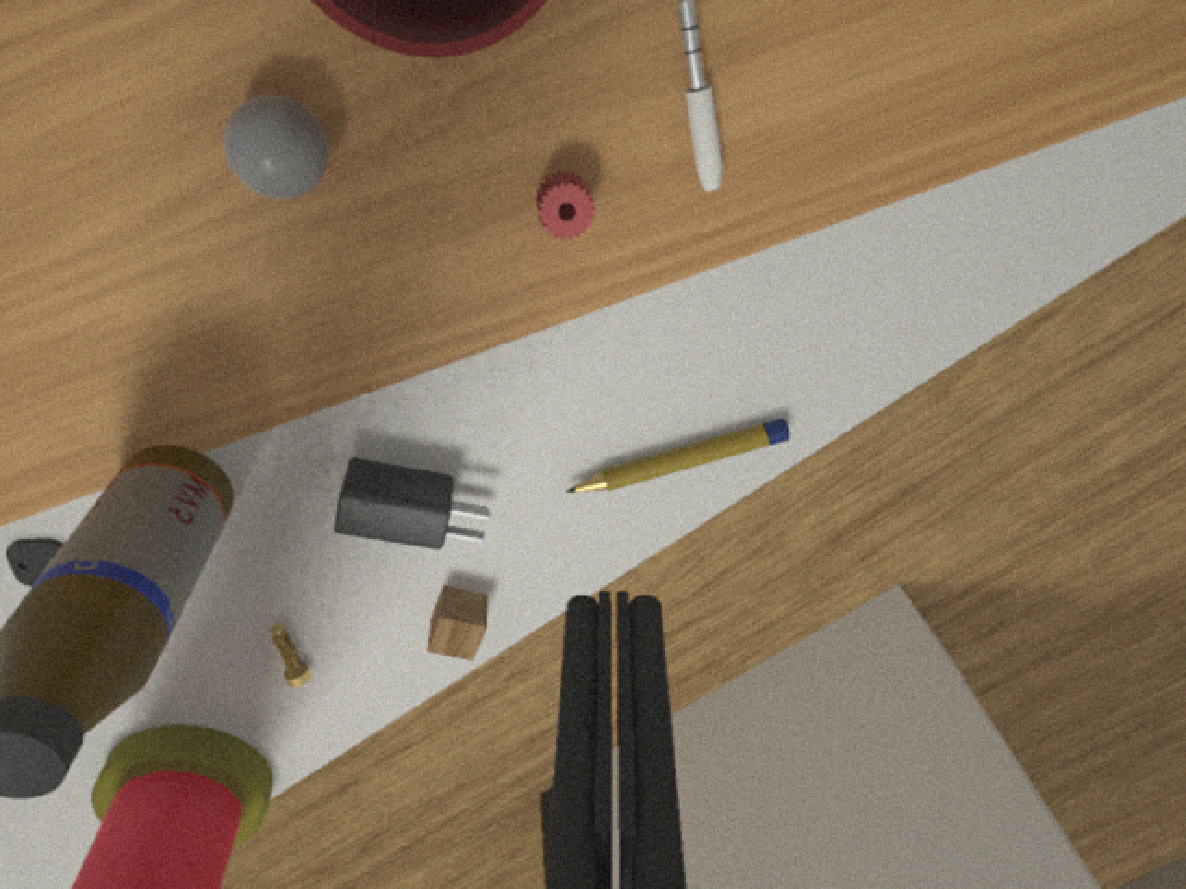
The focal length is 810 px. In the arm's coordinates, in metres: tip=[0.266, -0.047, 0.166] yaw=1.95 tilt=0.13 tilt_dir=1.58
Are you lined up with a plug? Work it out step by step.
Plug: at (699, 100)
Going straight down, the gripper lands at: (540, 215)
Gap right in the picture ≈ 0.058 m
Gap up in the picture ≈ 0.041 m
Picture right, in the arm's axes = (cos(yaw), sin(yaw)) = (cos(1.95), sin(1.95)) = (-0.370, 0.929)
Picture up, in the arm's axes = (-sin(yaw), cos(yaw)) = (-0.929, -0.370)
Move = gap right × picture right + gap up × picture up = 0.058 × (-0.370, 0.929) + 0.041 × (-0.929, -0.370) = (-0.060, 0.039) m
New position = tip + move = (0.266, -0.047) + (-0.060, 0.039) = (0.206, -0.008) m
Length of the move = √((-0.060)² + 0.039²) = 0.072 m
Lined up (within 0.02 m)? 0.072 ≥ 0.02, so no
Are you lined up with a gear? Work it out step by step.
Gear: at (567, 213)
Going straight down, the gripper lands at: (540, 215)
Gap right in the picture ≈ 0.010 m
Gap up in the picture ≈ 0.003 m
Picture right, in the arm's axes = (cos(yaw), sin(yaw)) = (cos(1.95), sin(1.95)) = (-0.370, 0.929)
Picture up, in the arm's axes = (-sin(yaw), cos(yaw)) = (-0.929, -0.370)
Move = gap right × picture right + gap up × picture up = 0.010 × (-0.370, 0.929) + 0.003 × (-0.929, -0.370) = (-0.006, 0.008) m
New position = tip + move = (0.266, -0.047) + (-0.006, 0.008) = (0.260, -0.039) m
Length of the move = √((-0.006)² + 0.008²) = 0.010 m
Lined up (within 0.02 m)? 0.010 < 0.02, so yes
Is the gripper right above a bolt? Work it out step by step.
Bolt: at (290, 658)
Going straight down, the gripper lands at: (540, 215)
Gap right in the picture ≈ -0.138 m
Gap up in the picture ≈ -0.214 m
Picture right, in the arm's axes = (cos(yaw), sin(yaw)) = (cos(1.95), sin(1.95)) = (-0.370, 0.929)
Picture up, in the arm's axes = (-sin(yaw), cos(yaw)) = (-0.929, -0.370)
Move = gap right × picture right + gap up × picture up = -0.138 × (-0.370, 0.929) + (-0.214) × (-0.929, -0.370) = (0.250, -0.049) m
New position = tip + move = (0.266, -0.047) + (0.250, -0.049) = (0.516, -0.096) m
Length of the move = √(0.250² + (-0.049)²) = 0.255 m
Lined up (within 0.02 m)? 0.255 ≥ 0.02, so no
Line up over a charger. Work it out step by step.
Charger: at (401, 506)
Going straight down, the gripper lands at: (540, 215)
Gap right in the picture ≈ -0.067 m
Gap up in the picture ≈ -0.113 m
Picture right, in the arm's axes = (cos(yaw), sin(yaw)) = (cos(1.95), sin(1.95)) = (-0.370, 0.929)
Picture up, in the arm's axes = (-sin(yaw), cos(yaw)) = (-0.929, -0.370)
Move = gap right × picture right + gap up × picture up = -0.067 × (-0.370, 0.929) + (-0.113) × (-0.929, -0.370) = (0.130, -0.020) m
New position = tip + move = (0.266, -0.047) + (0.130, -0.020) = (0.396, -0.067) m
Length of the move = √(0.130² + (-0.020)²) = 0.132 m
Lined up before the move (within 0.02 m)? 0.132 ≥ 0.02, so no
